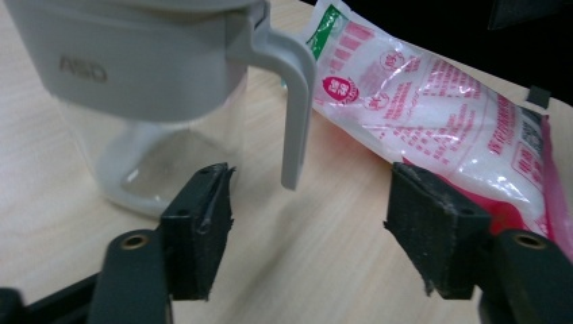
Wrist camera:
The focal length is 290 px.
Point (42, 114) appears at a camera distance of 8 in.
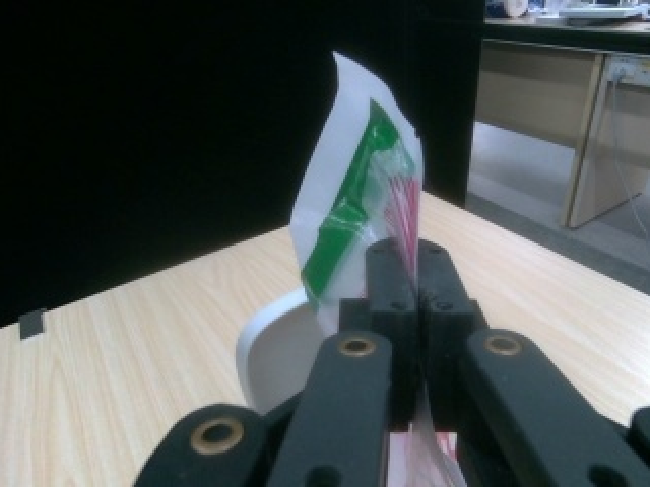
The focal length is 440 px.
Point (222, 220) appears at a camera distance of 33 in.
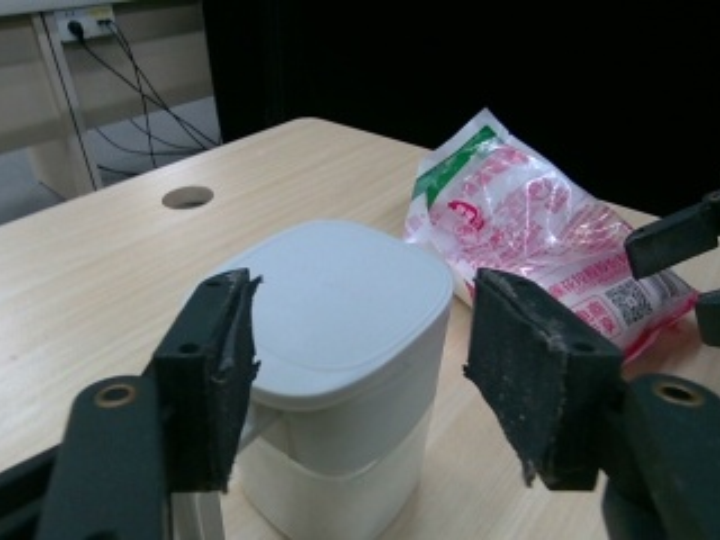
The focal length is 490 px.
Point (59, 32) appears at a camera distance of 54 in.
